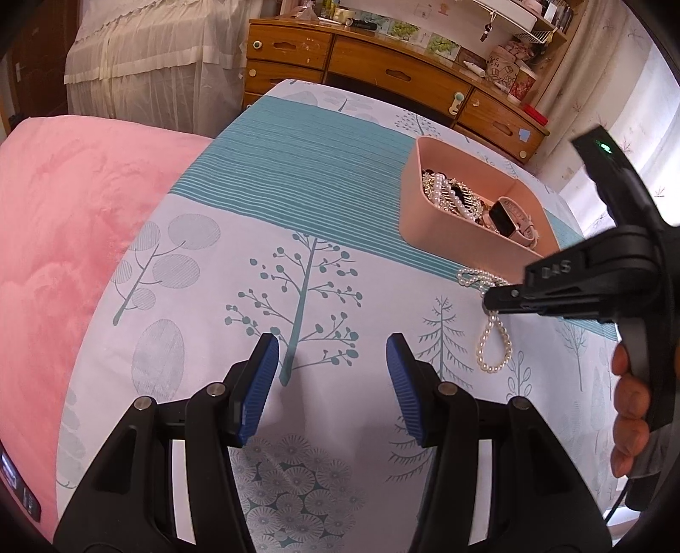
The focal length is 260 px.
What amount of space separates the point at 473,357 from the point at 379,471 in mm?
106

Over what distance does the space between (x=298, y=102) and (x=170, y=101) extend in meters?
0.961

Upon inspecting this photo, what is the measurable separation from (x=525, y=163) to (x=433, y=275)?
0.974 m

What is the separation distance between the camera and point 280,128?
0.870ft

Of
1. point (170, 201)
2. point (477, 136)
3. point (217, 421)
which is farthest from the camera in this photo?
point (477, 136)

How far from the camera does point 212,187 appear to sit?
198 millimetres

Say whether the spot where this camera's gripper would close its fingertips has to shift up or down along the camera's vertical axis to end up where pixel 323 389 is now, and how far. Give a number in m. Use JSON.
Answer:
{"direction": "down", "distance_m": 0.034}

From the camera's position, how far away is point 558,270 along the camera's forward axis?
96 millimetres

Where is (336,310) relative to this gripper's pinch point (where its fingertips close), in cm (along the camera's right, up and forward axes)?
(0.2, 0.8, 3.4)

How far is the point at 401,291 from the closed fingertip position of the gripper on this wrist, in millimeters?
74

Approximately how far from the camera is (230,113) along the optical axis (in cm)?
93.7

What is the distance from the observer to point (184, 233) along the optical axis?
0.168 m

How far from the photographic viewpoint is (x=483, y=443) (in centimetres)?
13.1

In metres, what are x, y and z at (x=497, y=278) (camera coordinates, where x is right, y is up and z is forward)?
(0.154, -0.010, 0.212)

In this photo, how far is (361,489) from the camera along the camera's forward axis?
10.7 centimetres

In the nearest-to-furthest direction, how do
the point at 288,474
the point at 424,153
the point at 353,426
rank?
the point at 288,474
the point at 353,426
the point at 424,153

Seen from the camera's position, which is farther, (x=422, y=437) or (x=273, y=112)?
(x=273, y=112)

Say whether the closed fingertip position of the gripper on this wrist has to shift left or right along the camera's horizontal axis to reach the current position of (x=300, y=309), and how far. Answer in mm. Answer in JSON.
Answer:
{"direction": "left", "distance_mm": 20}

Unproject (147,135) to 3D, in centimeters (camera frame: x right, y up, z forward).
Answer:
(-40.2, 28.5, 40.6)

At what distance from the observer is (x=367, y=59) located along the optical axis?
0.667 meters

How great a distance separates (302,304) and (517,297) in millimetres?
150

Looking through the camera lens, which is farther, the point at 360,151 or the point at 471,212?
the point at 360,151

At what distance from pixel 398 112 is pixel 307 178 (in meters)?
0.265

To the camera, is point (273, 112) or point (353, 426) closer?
point (353, 426)

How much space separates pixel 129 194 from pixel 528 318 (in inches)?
22.04

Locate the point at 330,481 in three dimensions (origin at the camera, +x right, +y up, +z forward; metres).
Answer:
(-0.002, -0.117, 0.108)

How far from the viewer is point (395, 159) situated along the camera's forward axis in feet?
0.913
